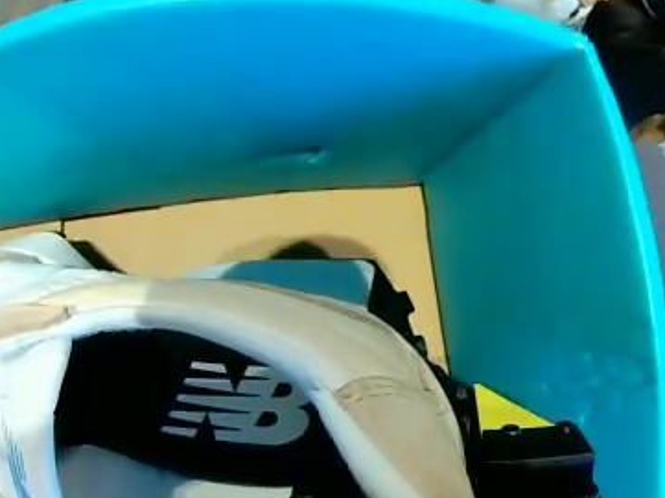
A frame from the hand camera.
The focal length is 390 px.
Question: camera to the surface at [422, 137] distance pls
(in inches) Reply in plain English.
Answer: The z-distance from the camera to the surface at [422, 137] is 5.9 in.

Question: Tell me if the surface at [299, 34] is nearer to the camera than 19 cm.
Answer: yes

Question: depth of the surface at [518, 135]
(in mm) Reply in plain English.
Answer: From the viewpoint of this photo, the surface at [518, 135] is 121 mm away.

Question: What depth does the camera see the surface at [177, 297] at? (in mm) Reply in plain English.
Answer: The distance between the lens and the surface at [177, 297] is 80 mm.

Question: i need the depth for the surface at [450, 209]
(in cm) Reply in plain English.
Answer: The z-distance from the camera to the surface at [450, 209] is 18.1 cm.

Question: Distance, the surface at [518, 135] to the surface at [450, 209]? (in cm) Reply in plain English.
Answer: The distance separating the surface at [518, 135] and the surface at [450, 209] is roughly 6.4 cm.

